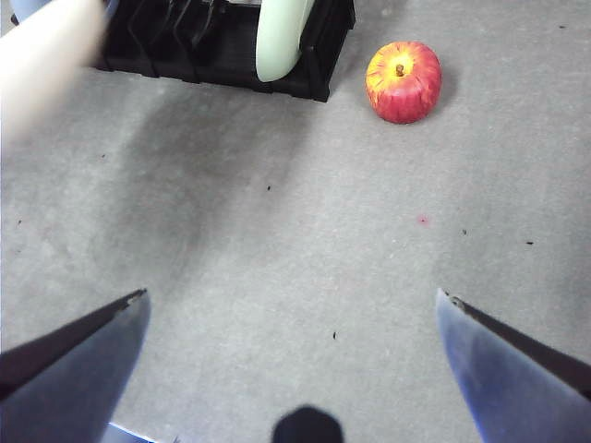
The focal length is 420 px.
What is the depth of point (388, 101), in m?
0.39
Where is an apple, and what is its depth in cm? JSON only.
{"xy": [403, 76], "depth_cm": 37.9}
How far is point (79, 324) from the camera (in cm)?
9.9
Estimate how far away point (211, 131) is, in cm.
47.9
